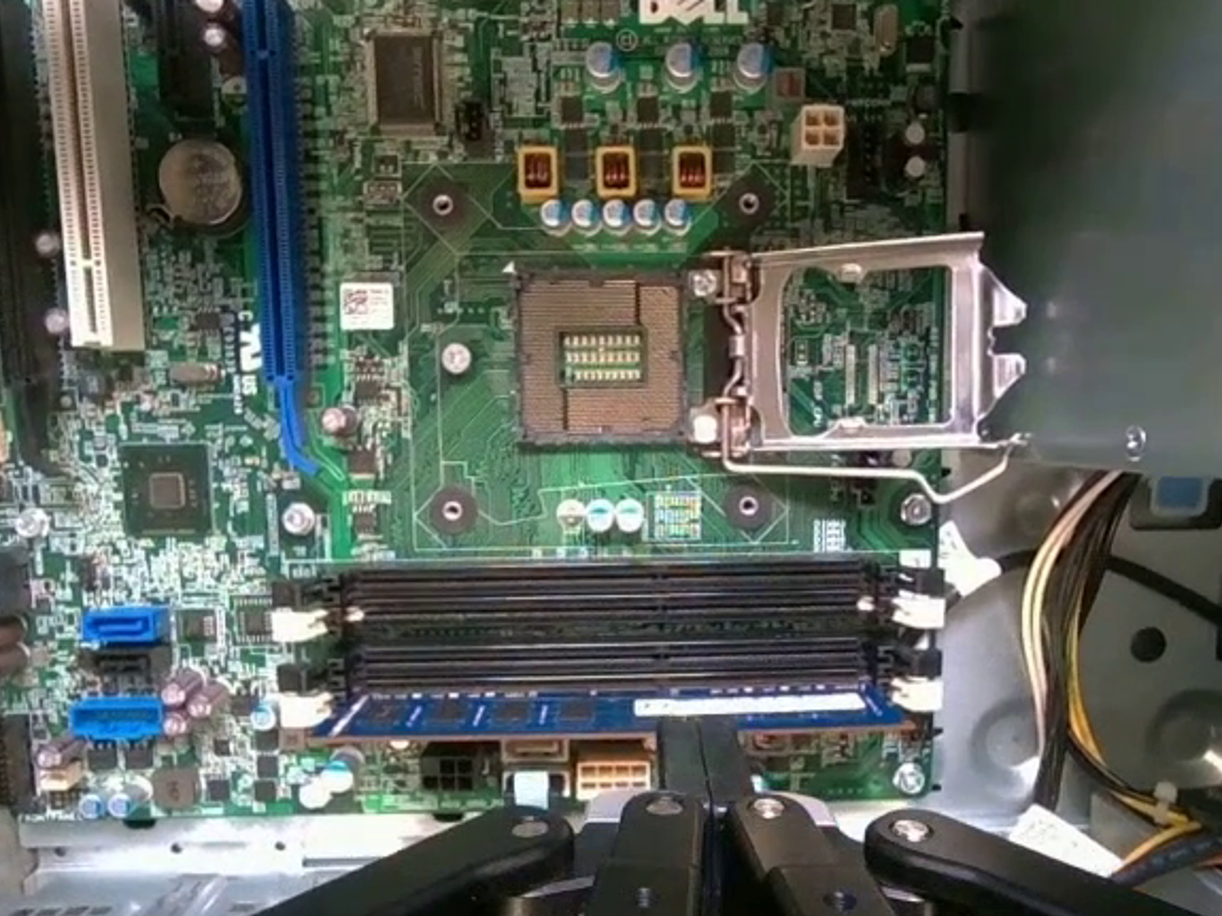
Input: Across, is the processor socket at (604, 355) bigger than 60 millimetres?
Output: no
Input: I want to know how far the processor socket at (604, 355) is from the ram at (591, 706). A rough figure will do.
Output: 9 centimetres
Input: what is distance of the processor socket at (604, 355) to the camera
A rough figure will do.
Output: 21 centimetres
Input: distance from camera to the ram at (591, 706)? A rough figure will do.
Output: 20 centimetres
